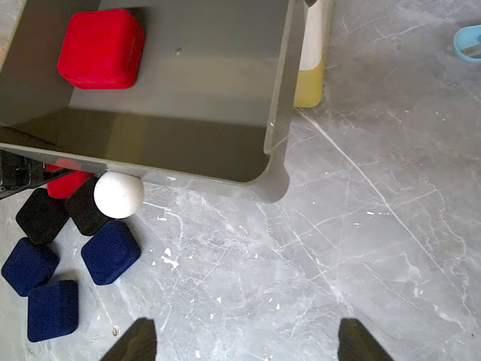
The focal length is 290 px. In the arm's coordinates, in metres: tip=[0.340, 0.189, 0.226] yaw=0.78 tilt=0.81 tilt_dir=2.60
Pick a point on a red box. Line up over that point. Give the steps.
Red box: pixel (101, 53)
Where the gripper would land: (296, 292)
Error right in the image ≈ -0.122 m
Error up in the image ≈ 0.163 m
Image right, in the arm's axes = (cos(yaw), sin(yaw)) = (cos(0.78), sin(0.78)) = (0.711, 0.703)
Image up, in the arm's axes = (-sin(yaw), cos(yaw)) = (-0.703, 0.711)
Move = error right × image right + error up × image up = -0.122 × (0.711, 0.703) + 0.163 × (-0.703, 0.711) = (-0.201, 0.030) m
New position = tip + move = (0.340, 0.189) + (-0.201, 0.030) = (0.139, 0.219) m
Distance to move = √((-0.201)² + 0.030²) = 0.203 m
Lined up already (within 0.02 m)? 0.203 ≥ 0.02, so no
